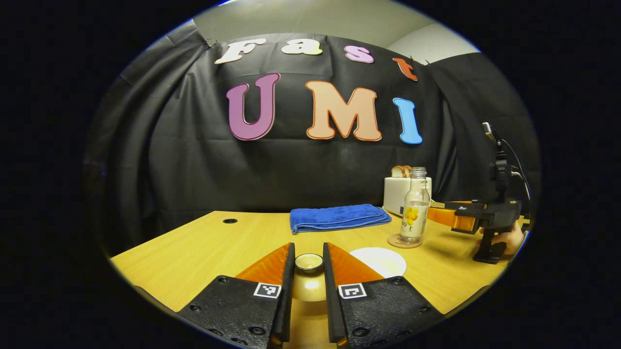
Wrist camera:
<question>Work out how far point column 325, row 127 is from the camera's viewpoint. (in meters) Tell me briefly.</question>
<answer>Approximately 0.631 metres.</answer>
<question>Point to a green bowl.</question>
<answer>I don't see any green bowl in this image.</answer>
<question>At which pixel can you see a bottle, and how far away, in meters?</question>
<answer>column 415, row 209, 0.269 metres</answer>
